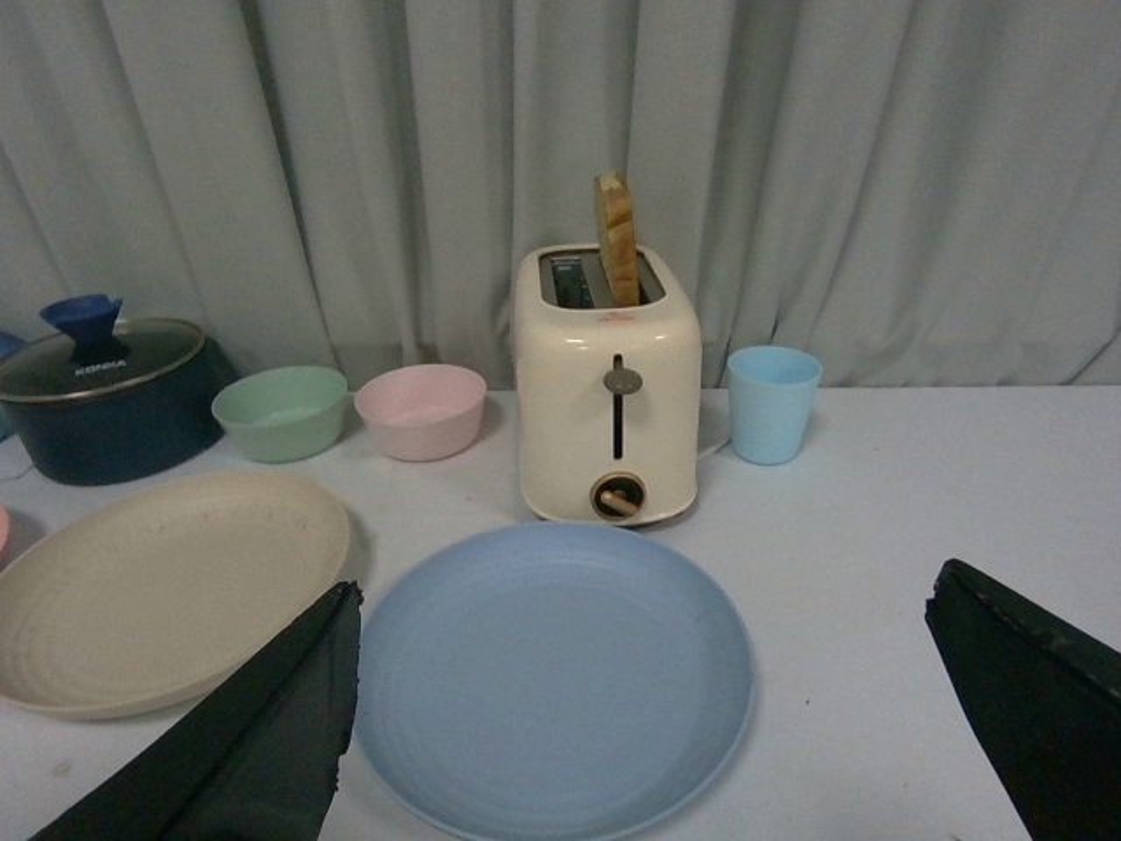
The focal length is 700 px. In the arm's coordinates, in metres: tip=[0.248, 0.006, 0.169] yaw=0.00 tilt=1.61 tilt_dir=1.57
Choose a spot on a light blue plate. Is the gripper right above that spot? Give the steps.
Light blue plate: at (552, 673)
Going straight down, the gripper lands: below the picture
Gap right in the picture ≈ -0.021 m
Gap up in the picture ≈ 0.215 m
Picture right, in the arm's axes = (cos(yaw), sin(yaw)) = (cos(0.00), sin(0.00)) = (1.000, 0.000)
Picture up, in the arm's axes = (-sin(yaw), cos(yaw)) = (0.000, 1.000)
Move = gap right * picture right + gap up * picture up = -0.021 * (1.000, 0.000) + 0.215 * (0.000, 1.000) = (-0.021, 0.215) m
Target = tip + move = (0.248, 0.006) + (-0.021, 0.215) = (0.227, 0.221) m
Length of the move = sqrt((-0.021)^2 + 0.215^2) = 0.216 m
Lined up (within 0.02 m)? 0.216 >= 0.02, so no
